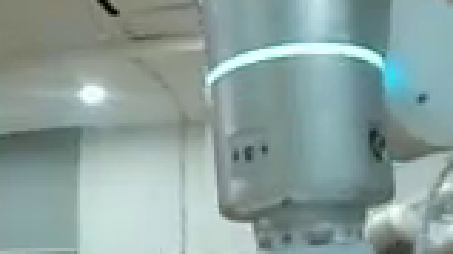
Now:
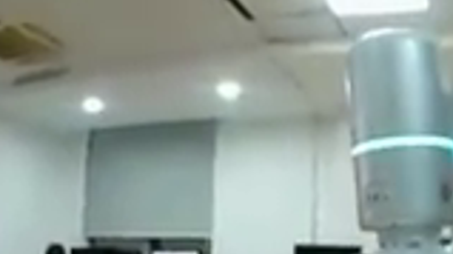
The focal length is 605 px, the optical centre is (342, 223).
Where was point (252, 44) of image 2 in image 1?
[116, 42]
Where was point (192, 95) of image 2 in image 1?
[55, 100]
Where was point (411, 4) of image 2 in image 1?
out of view
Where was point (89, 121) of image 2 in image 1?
out of view
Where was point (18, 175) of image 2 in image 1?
out of view
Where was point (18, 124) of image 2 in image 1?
out of view
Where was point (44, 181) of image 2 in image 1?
out of view
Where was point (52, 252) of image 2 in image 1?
out of view
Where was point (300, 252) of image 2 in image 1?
out of view
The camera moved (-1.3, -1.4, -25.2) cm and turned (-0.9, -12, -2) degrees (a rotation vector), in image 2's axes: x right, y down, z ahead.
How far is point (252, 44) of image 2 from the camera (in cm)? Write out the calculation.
Same point in image 1: (116, 42)
Lens distortion: too large to triangulate
Depth by eye ≈ 419.7 cm
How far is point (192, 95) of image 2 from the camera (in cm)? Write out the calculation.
Same point in image 1: (55, 100)
Lens distortion: too large to triangulate
Depth by eye ≈ 497.4 cm
